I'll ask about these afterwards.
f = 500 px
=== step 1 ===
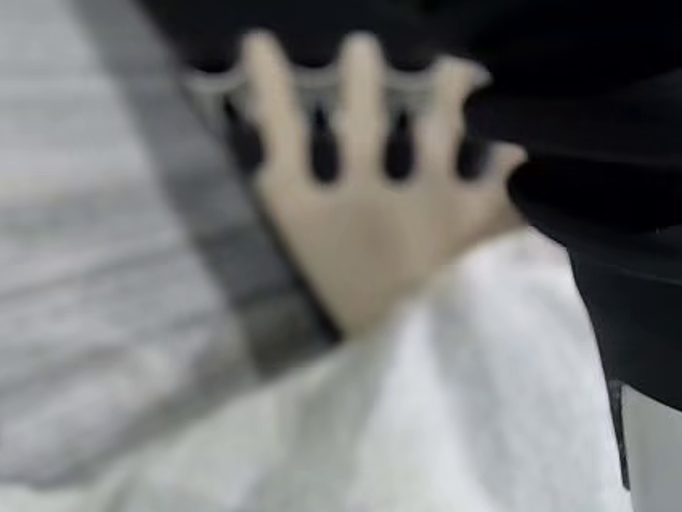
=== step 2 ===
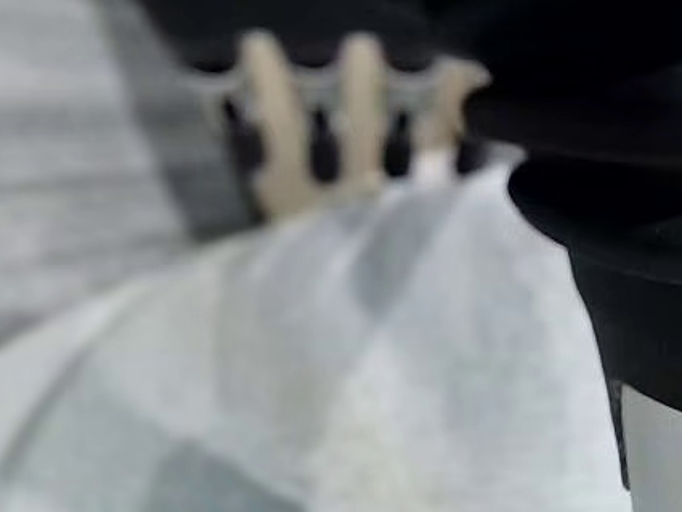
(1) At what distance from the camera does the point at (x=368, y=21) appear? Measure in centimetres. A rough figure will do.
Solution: 8 cm.
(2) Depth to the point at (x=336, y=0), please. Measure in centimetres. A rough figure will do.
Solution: 7 cm.
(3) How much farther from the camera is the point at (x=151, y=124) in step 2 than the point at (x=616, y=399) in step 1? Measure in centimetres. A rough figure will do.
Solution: 38 cm.
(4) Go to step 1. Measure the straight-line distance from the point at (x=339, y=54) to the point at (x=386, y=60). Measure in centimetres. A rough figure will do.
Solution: 1 cm.
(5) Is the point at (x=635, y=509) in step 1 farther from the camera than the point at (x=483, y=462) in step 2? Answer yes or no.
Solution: No.
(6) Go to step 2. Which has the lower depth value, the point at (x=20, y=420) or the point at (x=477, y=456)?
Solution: The point at (x=477, y=456).
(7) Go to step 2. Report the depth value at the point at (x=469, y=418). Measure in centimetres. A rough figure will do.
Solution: 11 cm.
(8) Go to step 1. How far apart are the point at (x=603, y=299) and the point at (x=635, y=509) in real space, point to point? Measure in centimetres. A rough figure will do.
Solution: 3 cm.
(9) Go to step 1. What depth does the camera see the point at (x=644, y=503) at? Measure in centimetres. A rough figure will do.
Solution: 7 cm.
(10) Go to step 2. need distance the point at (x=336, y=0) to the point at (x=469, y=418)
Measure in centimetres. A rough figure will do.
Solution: 8 cm.
